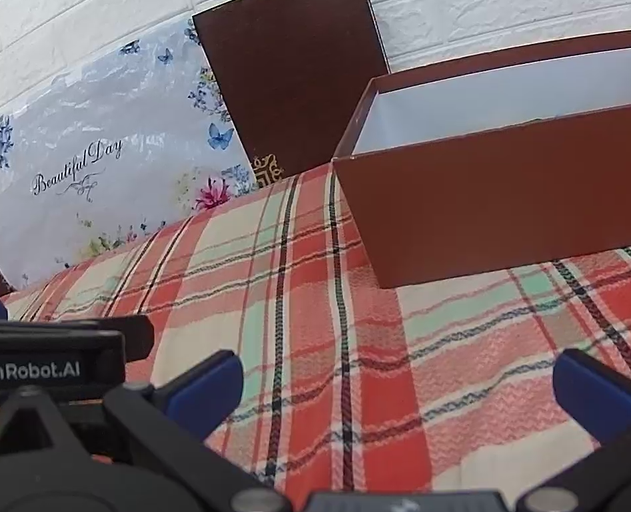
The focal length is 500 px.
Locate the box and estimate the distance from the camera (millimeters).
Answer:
(552, 194), 264 millimeters

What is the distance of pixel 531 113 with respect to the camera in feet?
1.302

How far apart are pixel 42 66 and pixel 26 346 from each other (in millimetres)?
609

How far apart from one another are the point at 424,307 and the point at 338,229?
0.152 metres

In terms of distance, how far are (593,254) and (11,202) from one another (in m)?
0.721

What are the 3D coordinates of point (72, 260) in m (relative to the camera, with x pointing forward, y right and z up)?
(0.674, -0.363, -0.009)

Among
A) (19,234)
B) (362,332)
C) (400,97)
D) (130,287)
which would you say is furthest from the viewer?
(19,234)

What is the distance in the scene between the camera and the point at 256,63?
554mm

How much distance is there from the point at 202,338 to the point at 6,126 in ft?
1.565

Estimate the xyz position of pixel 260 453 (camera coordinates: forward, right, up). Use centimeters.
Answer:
(24.7, -3.2, -10.4)

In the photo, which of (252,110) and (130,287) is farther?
(252,110)

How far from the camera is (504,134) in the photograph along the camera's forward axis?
24.8 cm

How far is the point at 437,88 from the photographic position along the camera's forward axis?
407 mm

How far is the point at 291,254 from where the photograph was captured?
43.1cm

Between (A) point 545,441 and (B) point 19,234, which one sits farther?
(B) point 19,234

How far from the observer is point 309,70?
55.6 centimetres

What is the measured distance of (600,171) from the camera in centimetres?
24.6

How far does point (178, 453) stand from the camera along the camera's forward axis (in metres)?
0.071
